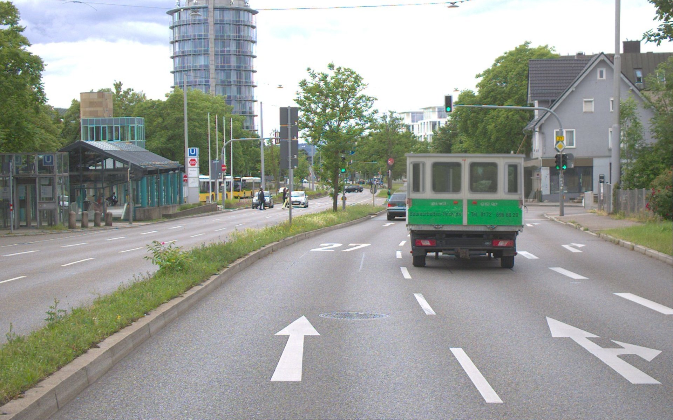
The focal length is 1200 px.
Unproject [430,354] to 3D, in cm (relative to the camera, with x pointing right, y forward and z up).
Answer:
(90, 1125, -139)

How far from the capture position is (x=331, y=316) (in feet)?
47.7

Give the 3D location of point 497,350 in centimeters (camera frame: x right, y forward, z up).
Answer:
(157, 1154, -138)

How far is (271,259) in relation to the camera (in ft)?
84.1

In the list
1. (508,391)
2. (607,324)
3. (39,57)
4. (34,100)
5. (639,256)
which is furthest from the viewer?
(34,100)

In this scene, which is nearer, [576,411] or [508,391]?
[576,411]

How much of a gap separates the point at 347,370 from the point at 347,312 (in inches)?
189

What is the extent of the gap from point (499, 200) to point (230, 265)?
513cm

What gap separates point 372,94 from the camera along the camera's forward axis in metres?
59.7

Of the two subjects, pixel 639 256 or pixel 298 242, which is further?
pixel 298 242

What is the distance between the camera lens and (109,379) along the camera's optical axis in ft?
31.2

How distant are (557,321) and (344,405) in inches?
238

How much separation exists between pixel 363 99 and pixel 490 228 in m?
36.5

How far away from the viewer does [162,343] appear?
11790mm

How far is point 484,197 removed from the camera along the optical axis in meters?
22.0

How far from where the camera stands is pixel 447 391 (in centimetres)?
908

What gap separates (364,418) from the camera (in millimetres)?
8103

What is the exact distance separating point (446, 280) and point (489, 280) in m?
0.74

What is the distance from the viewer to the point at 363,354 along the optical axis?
11.1m

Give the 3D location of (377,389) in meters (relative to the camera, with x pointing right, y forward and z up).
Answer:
(0.33, 9.22, -1.40)

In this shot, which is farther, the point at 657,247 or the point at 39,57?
the point at 39,57

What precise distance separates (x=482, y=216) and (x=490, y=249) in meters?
0.77

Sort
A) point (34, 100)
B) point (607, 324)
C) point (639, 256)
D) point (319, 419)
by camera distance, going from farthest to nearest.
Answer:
1. point (34, 100)
2. point (639, 256)
3. point (607, 324)
4. point (319, 419)
